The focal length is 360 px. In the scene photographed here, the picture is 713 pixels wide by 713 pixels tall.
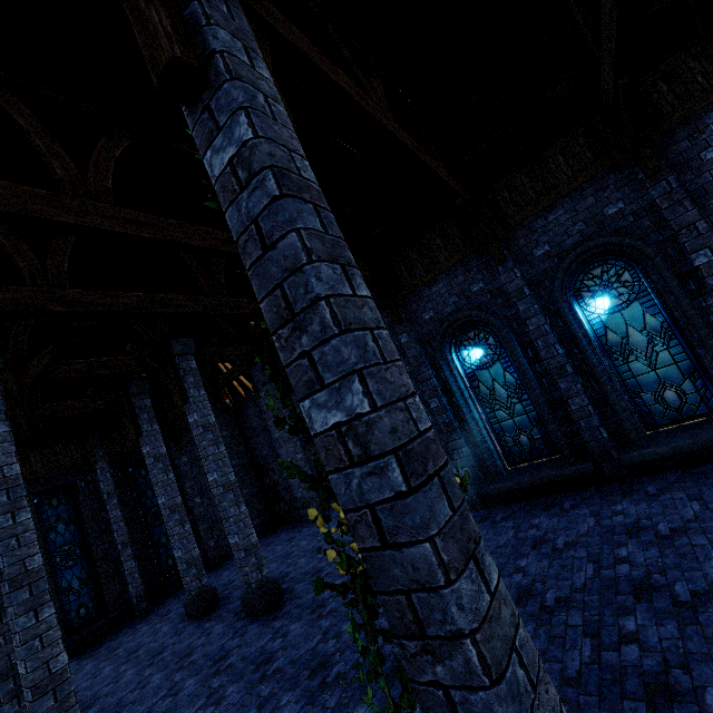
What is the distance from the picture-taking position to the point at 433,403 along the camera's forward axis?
9586 millimetres

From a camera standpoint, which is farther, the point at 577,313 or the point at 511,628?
the point at 577,313

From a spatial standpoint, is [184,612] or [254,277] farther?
[184,612]

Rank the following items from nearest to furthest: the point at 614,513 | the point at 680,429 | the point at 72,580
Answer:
1. the point at 614,513
2. the point at 680,429
3. the point at 72,580

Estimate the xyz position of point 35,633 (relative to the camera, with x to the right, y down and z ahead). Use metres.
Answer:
(-5.17, 4.45, 5.73)

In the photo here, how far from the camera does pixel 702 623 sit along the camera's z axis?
367cm

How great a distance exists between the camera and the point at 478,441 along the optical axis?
880 cm

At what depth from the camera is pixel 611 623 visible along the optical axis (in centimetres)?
414

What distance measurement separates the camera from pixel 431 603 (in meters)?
1.53

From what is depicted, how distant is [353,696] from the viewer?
4711mm

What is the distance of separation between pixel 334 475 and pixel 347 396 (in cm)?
42

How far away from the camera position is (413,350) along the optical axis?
9.77 m

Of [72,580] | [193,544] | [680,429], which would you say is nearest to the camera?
[680,429]

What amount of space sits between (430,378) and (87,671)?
40.4 ft

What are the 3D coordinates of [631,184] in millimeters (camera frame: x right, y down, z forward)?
(5350, -3353, 6945)

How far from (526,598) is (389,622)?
4.74 meters

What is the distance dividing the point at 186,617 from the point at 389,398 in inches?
504

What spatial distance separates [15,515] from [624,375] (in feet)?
39.0

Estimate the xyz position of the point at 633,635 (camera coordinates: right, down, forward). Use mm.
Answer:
(3003, 3027, 3867)

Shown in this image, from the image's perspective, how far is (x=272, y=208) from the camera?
6.09 ft

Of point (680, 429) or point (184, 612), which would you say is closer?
point (680, 429)

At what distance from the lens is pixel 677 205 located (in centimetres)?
655

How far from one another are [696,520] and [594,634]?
267cm
